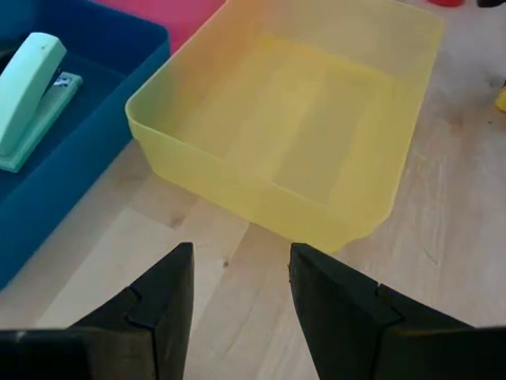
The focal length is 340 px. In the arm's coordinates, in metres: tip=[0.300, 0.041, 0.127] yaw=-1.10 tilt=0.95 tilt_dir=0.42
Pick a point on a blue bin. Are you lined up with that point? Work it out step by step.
Blue bin: at (5, 226)
Spot straight below the gripper: (209, 340)
Offset right in the image ≈ -0.124 m
Offset up in the image ≈ 0.051 m
Image right, in the arm's axes = (cos(yaw), sin(yaw)) = (cos(-1.10), sin(-1.10)) = (0.454, -0.891)
Image up, in the arm's axes = (-sin(yaw), cos(yaw)) = (0.891, 0.454)
Move = offset right × image right + offset up × image up = -0.124 × (0.454, -0.891) + 0.051 × (0.891, 0.454) = (-0.011, 0.134) m
Target = tip + move = (0.300, 0.041) + (-0.011, 0.134) = (0.289, 0.175) m
Length of the move = √((-0.011)² + 0.134²) = 0.134 m
Lined up (within 0.02 m)? 0.134 ≥ 0.02, so no
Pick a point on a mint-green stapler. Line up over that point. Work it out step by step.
Mint-green stapler: at (20, 100)
Spot straight below the gripper: (209, 340)
Offset right in the image ≈ -0.152 m
Offset up in the image ≈ 0.164 m
Image right, in the arm's axes = (cos(yaw), sin(yaw)) = (cos(-1.10), sin(-1.10)) = (0.454, -0.891)
Image up, in the arm's axes = (-sin(yaw), cos(yaw)) = (0.891, 0.454)
Move = offset right × image right + offset up × image up = -0.152 × (0.454, -0.891) + 0.164 × (0.891, 0.454) = (0.077, 0.210) m
Target = tip + move = (0.300, 0.041) + (0.077, 0.210) = (0.377, 0.251) m
Length of the move = √(0.077² + 0.210²) = 0.224 m
Lined up to begin with (within 0.02 m)? 0.224 ≥ 0.02, so no
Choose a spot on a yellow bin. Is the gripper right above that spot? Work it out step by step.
Yellow bin: at (289, 138)
Spot straight below the gripper: (209, 340)
Offset right in the image ≈ 0.072 m
Offset up in the image ≈ 0.171 m
Image right, in the arm's axes = (cos(yaw), sin(yaw)) = (cos(-1.10), sin(-1.10)) = (0.454, -0.891)
Image up, in the arm's axes = (-sin(yaw), cos(yaw)) = (0.891, 0.454)
Move = offset right × image right + offset up × image up = 0.072 × (0.454, -0.891) + 0.171 × (0.891, 0.454) = (0.185, 0.013) m
Target = tip + move = (0.300, 0.041) + (0.185, 0.013) = (0.485, 0.054) m
Length of the move = √(0.185² + 0.013²) = 0.185 m
Lined up (within 0.02 m)? 0.185 ≥ 0.02, so no
